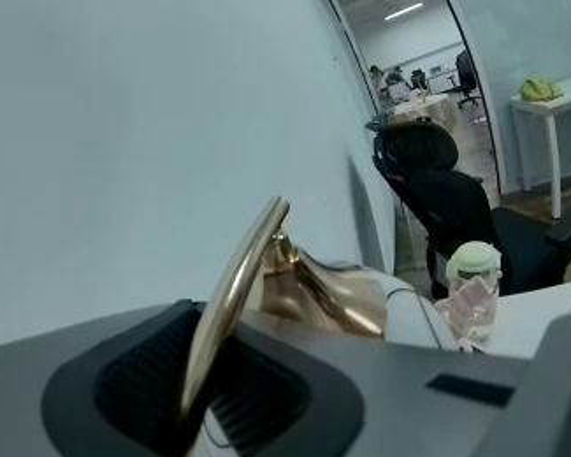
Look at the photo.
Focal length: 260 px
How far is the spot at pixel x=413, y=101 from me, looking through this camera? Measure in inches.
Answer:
129.1
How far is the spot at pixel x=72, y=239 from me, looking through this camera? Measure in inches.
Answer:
5.6
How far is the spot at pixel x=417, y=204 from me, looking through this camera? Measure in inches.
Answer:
35.0
